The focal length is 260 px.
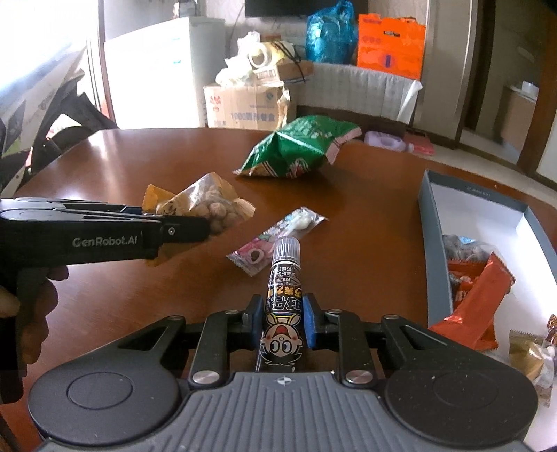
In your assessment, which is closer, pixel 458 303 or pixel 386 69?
pixel 458 303

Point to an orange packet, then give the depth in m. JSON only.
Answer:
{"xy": [477, 299], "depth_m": 0.129}

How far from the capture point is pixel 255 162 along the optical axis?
321mm

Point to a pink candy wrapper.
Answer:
(275,236)

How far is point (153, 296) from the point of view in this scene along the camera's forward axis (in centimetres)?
19.6

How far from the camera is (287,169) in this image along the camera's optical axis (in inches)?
12.59

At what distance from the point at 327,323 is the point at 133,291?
18.0cm

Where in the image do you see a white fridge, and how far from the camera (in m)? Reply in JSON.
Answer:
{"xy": [160, 70], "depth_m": 1.395}

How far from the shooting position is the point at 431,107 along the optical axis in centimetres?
168.5

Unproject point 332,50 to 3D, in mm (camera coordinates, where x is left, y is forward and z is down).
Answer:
(-317, 1361, -1228)

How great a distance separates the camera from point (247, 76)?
1.26m

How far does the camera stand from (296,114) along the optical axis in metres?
1.61

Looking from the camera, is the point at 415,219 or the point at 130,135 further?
the point at 130,135

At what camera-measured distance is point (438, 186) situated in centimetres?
28.7

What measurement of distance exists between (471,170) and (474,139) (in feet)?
3.61

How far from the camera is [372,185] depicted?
330 mm

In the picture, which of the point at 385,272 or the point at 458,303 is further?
the point at 385,272

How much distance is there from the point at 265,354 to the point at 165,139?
478mm

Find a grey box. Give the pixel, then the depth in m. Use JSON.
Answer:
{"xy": [432, 250], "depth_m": 0.206}

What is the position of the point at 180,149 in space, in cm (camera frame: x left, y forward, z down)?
(18.1, 41.1, -15.3)

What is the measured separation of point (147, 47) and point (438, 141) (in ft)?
7.88

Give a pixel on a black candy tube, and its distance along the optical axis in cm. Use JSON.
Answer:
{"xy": [284, 303], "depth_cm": 13.2}
